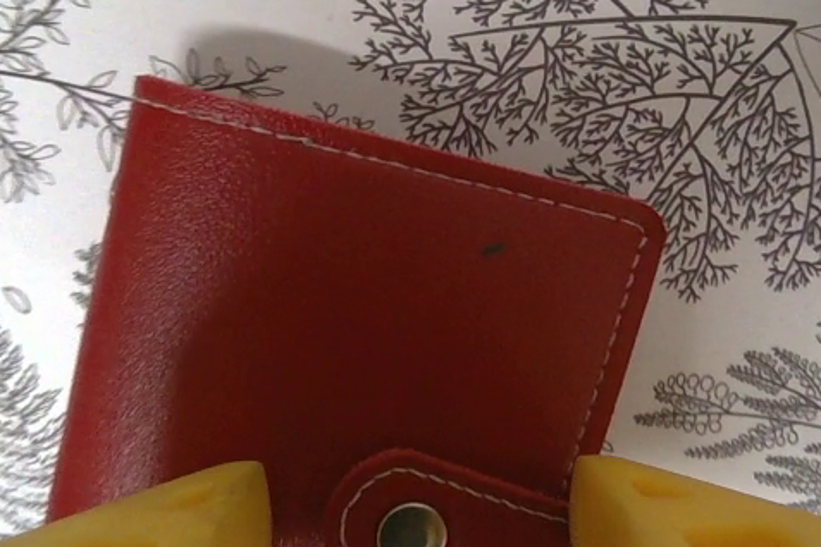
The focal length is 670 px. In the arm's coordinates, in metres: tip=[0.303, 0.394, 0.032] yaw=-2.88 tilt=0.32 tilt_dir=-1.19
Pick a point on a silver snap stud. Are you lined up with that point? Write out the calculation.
Silver snap stud: pixel (412, 535)
Where the gripper would land: (421, 489)
Error right in the image ≈ -0.002 m
Error up in the image ≈ -0.006 m
Image right, in the arm's axes = (cos(yaw), sin(yaw)) = (cos(-2.88), sin(-2.88)) = (-0.966, -0.259)
Image up, in the arm's axes = (-sin(yaw), cos(yaw)) = (0.259, -0.966)
Move = error right · image right + error up · image up = -0.002 · (-0.966, -0.259) + (-0.006) · (0.259, -0.966) = (0.000, 0.006) m
Target = tip + move = (0.303, 0.394) + (0.000, 0.006) = (0.303, 0.400) m
Length of the move = √(0.000² + 0.006²) = 0.006 m
Lined up (within 0.02 m)? 0.006 < 0.02, so yes
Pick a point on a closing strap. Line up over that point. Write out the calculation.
Closing strap: pixel (477, 501)
Where the gripper would land: (421, 489)
Error right in the image ≈ 0.008 m
Error up in the image ≈ -0.001 m
Image right, in the arm's axes = (cos(yaw), sin(yaw)) = (cos(-2.88), sin(-2.88)) = (-0.966, -0.259)
Image up, in the arm's axes = (-sin(yaw), cos(yaw)) = (0.259, -0.966)
Move = error right · image right + error up · image up = 0.008 · (-0.966, -0.259) + (-0.001) · (0.259, -0.966) = (-0.008, -0.001) m
Target = tip + move = (0.303, 0.394) + (-0.008, -0.001) = (0.295, 0.393) m
Length of the move = √((-0.008)² + (-0.001)²) = 0.008 m
Lined up to begin with (within 0.02 m)? 0.008 < 0.02, so yes
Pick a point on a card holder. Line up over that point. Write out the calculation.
Card holder: pixel (357, 320)
Where the gripper would land: (421, 489)
Error right in the image ≈ -0.009 m
Error up in the image ≈ 0.025 m
Image right, in the arm's axes = (cos(yaw), sin(yaw)) = (cos(-2.88), sin(-2.88)) = (-0.966, -0.259)
Image up, in the arm's axes = (-sin(yaw), cos(yaw)) = (0.259, -0.966)
Move = error right · image right + error up · image up = -0.009 · (-0.966, -0.259) + 0.025 · (0.259, -0.966) = (0.015, -0.022) m
Target = tip + move = (0.303, 0.394) + (0.015, -0.022) = (0.318, 0.372) m
Length of the move = √(0.015² + (-0.022)²) = 0.027 m
Lined up to begin with (within 0.02 m)? 0.027 ≥ 0.02, so no
